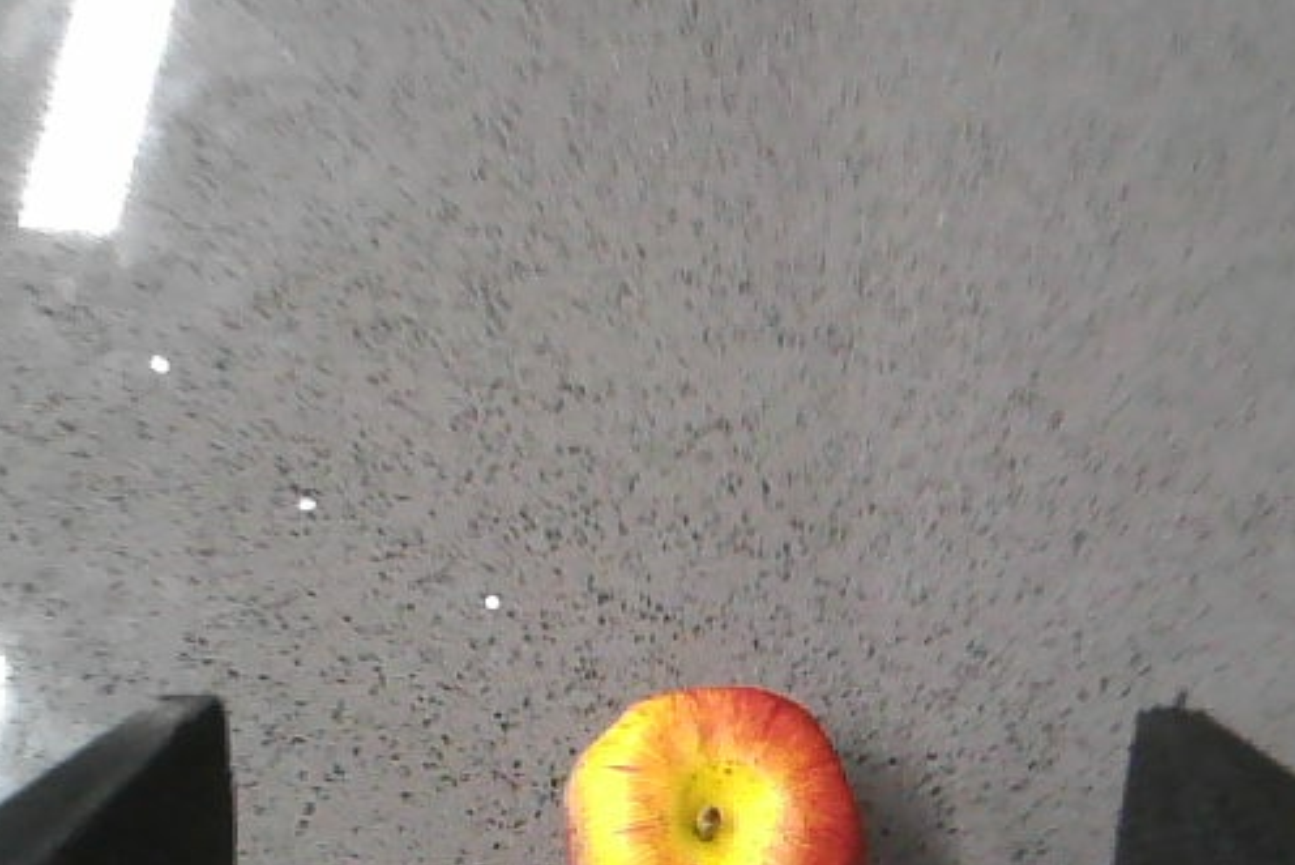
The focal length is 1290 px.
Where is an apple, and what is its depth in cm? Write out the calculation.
Pixel: (719, 840)
Edge pixels: (569, 854), (860, 825)
Apparent size = √((860 - 569)² + (854 - 825)²) = 292 px
True size ≈ 6.6 cm
Distance = focal length · true size / apparent size = 1290 · 6.6 / 292 = 29.2 cm
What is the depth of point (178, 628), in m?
0.364
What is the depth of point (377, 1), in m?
0.475
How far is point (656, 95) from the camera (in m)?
0.463
